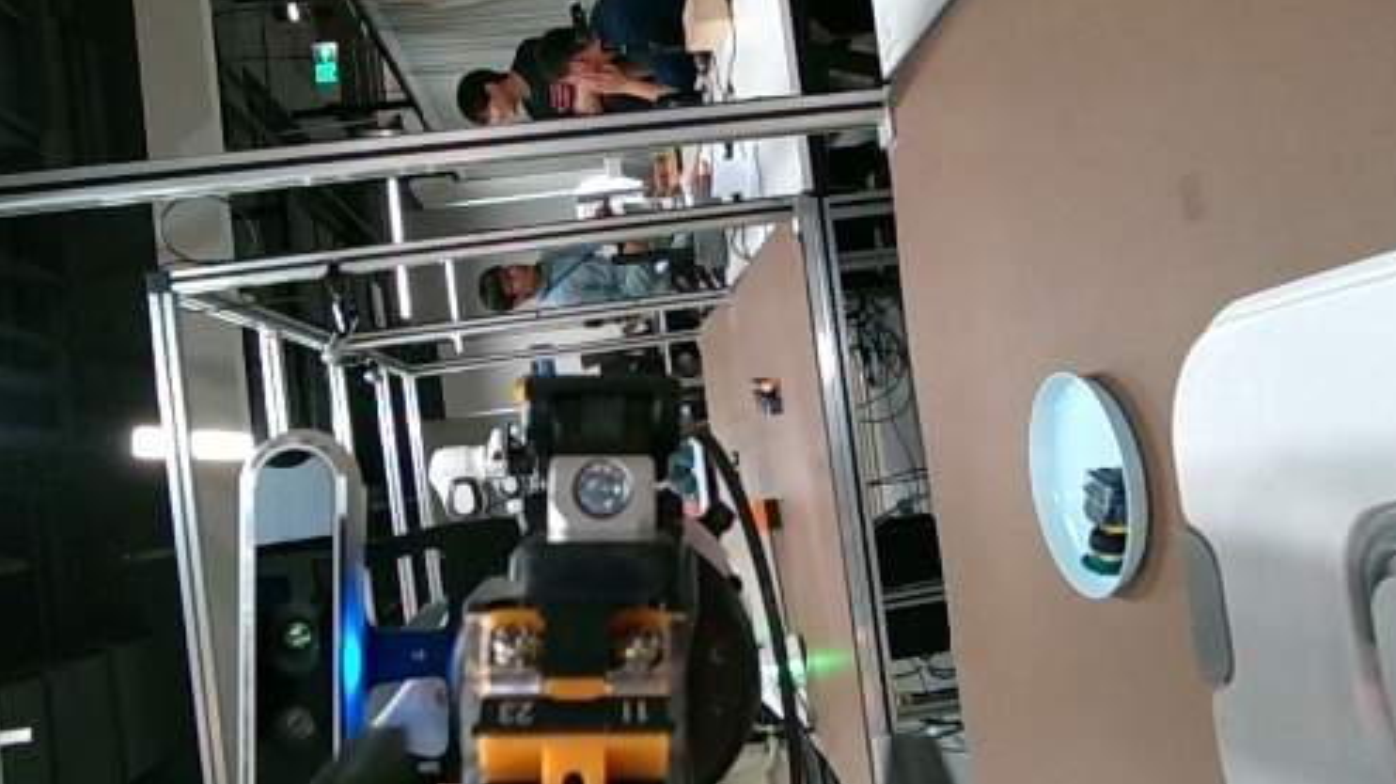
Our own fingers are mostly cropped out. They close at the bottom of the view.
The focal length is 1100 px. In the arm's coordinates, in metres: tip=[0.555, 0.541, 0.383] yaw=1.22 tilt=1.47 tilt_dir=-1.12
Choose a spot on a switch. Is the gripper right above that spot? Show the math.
Switch: at (571, 774)
Going straight down, the gripper lands at: (651, 779)
Error right in the image ~ -0.002 m
Error up in the image ~ 0.002 m
Image right, in the arm's axes = (cos(yaw), sin(yaw)) = (cos(1.22), sin(1.22)) = (0.344, 0.939)
Image up, in the arm's axes = (-sin(yaw), cos(yaw)) = (-0.939, 0.344)
Move = error right * image right + error up * image up = -0.002 * (0.344, 0.939) + 0.002 * (-0.939, 0.344) = (-0.003, -0.001) m
Goal = tip + move = (0.555, 0.541) + (-0.003, -0.001) = (0.552, 0.540) m
Distance to move = sqrt((-0.003)**2 + (-0.001)**2) = 0.003 m
Lined up (within 0.02 m)? 0.003 < 0.02, so yes
